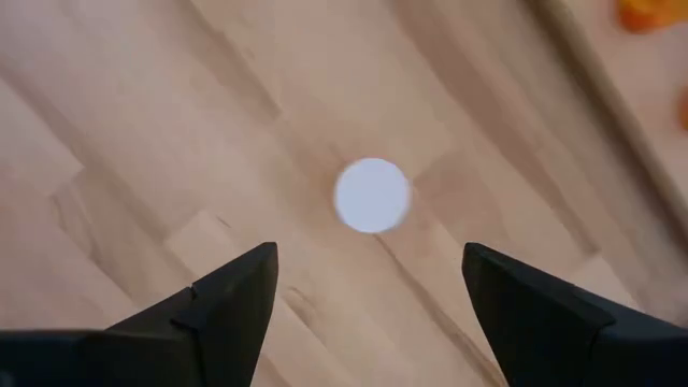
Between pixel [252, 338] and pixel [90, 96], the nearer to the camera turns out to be pixel [252, 338].
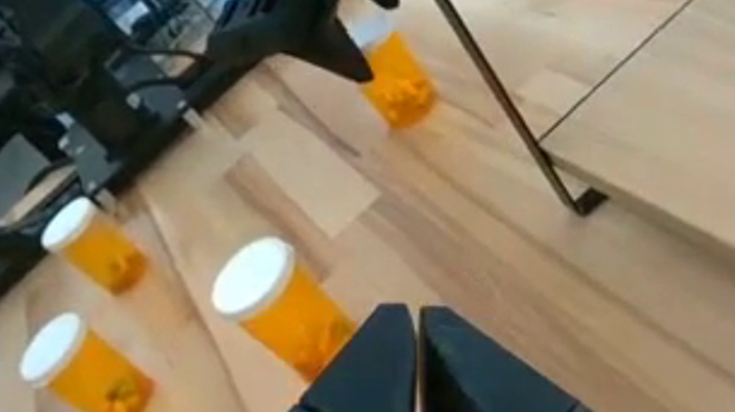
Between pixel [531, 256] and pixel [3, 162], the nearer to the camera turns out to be pixel [531, 256].
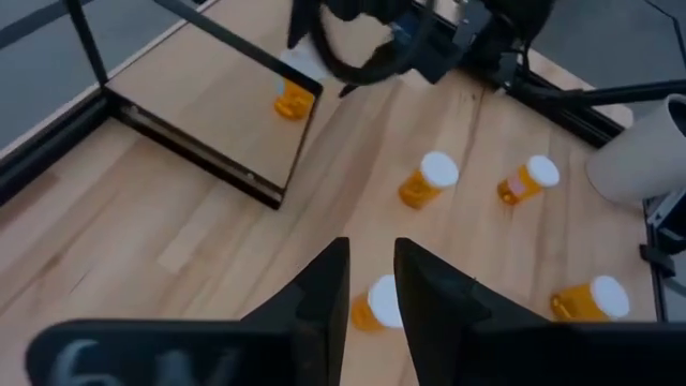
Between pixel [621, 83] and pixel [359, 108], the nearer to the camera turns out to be pixel [359, 108].
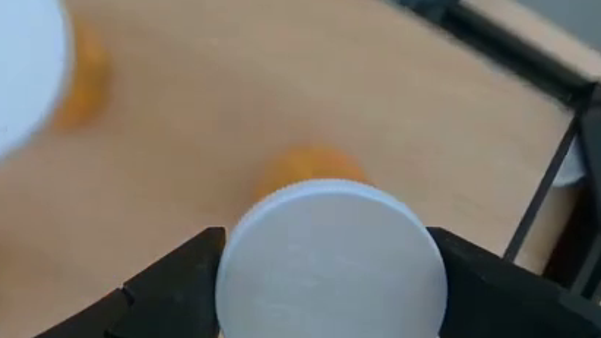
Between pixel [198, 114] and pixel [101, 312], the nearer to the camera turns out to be pixel [101, 312].
